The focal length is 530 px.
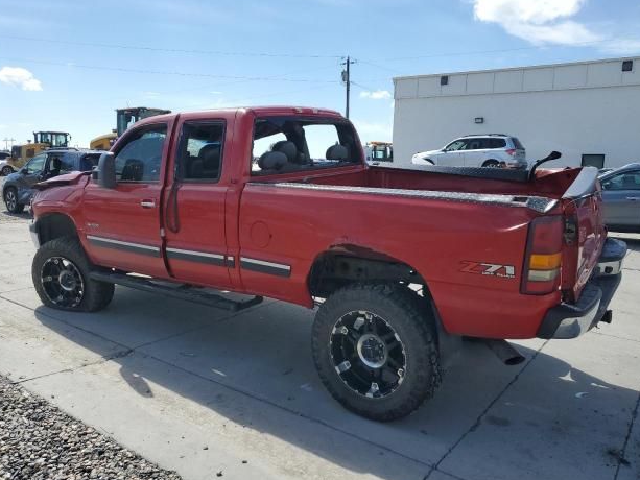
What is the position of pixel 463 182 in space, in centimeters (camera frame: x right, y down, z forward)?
(127, -52, 470)

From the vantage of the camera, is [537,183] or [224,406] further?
[537,183]

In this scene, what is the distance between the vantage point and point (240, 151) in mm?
4039

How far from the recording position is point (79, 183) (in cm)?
526

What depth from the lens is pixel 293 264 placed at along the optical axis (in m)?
3.67

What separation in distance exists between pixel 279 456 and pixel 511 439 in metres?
1.43

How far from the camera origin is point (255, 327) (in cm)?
529

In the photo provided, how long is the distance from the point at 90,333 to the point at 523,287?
3967 mm

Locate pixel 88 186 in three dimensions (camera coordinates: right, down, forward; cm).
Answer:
(-226, -52, 515)

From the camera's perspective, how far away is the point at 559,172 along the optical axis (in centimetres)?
435

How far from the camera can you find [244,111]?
4164 mm

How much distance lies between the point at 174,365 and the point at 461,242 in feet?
8.60

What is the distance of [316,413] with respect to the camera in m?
3.55

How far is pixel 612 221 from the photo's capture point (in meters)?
10.3

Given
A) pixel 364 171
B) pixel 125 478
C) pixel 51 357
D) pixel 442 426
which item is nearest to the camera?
pixel 125 478

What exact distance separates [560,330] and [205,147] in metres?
2.96

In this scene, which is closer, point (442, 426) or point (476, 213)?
point (476, 213)

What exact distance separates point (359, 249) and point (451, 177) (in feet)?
5.65

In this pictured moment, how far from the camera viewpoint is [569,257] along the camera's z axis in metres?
2.92

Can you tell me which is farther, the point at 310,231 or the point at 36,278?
the point at 36,278

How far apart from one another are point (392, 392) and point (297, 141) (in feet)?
8.34

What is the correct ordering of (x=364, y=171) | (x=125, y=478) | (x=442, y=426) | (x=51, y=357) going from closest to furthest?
(x=125, y=478) → (x=442, y=426) → (x=51, y=357) → (x=364, y=171)

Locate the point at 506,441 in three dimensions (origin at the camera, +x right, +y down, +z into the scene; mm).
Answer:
(1144, 1236, 3233)
